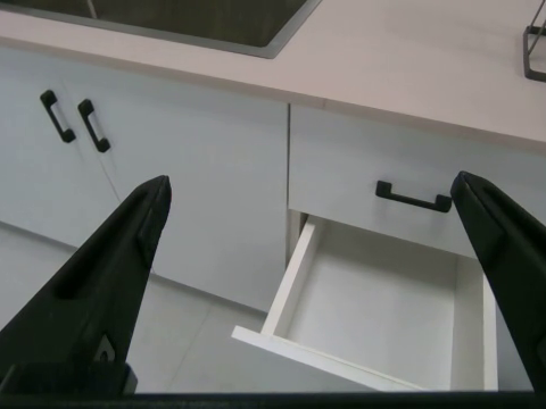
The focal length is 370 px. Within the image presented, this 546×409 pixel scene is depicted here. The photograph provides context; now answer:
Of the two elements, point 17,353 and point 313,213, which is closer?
point 17,353

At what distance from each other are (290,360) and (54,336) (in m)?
0.447

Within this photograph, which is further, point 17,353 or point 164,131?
point 164,131

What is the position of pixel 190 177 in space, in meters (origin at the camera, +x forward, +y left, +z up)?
(0.664, 0.145, 0.047)

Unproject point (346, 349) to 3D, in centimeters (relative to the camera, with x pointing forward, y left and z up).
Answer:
(64.7, -13.0, -25.7)

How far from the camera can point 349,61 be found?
50.8 cm

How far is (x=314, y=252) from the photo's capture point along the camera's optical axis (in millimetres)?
736

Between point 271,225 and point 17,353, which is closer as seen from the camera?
point 17,353

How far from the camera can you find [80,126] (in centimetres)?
67.6

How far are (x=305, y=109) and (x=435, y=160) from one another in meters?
0.179

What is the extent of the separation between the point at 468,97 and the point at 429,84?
50 millimetres

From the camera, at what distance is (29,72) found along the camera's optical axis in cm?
62.4

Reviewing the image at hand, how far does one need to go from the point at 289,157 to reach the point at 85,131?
1.271 ft

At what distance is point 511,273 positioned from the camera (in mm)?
97

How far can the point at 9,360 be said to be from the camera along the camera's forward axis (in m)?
0.066

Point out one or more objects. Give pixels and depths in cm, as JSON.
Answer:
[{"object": "open drawer", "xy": [380, 307], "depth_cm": 69.5}]

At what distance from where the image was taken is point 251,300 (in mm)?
907

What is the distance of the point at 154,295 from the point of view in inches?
41.68
